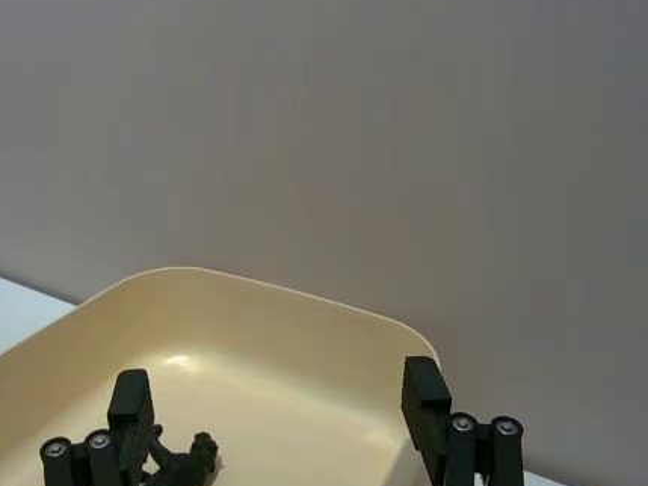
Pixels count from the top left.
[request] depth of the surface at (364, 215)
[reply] around 361 mm
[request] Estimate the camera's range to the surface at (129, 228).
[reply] around 471 mm
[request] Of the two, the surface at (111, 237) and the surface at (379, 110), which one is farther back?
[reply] the surface at (111, 237)
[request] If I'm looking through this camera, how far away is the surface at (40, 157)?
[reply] around 486 mm
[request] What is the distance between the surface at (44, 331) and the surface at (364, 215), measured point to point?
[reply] around 222 mm
